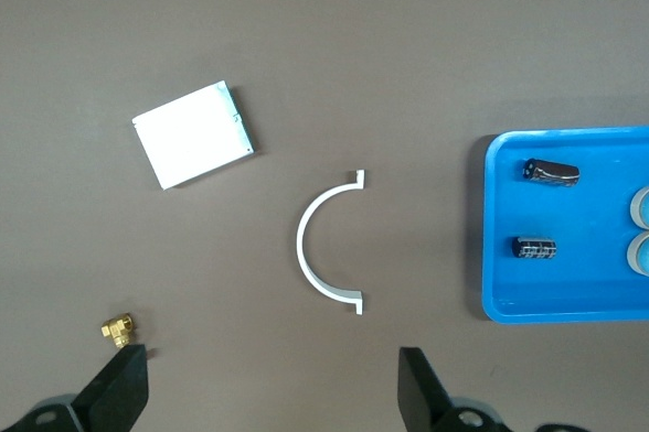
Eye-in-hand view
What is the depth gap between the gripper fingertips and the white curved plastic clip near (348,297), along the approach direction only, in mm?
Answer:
423 mm.
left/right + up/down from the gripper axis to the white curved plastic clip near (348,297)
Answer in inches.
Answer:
Right by 3.0 in, then down by 3.9 in.
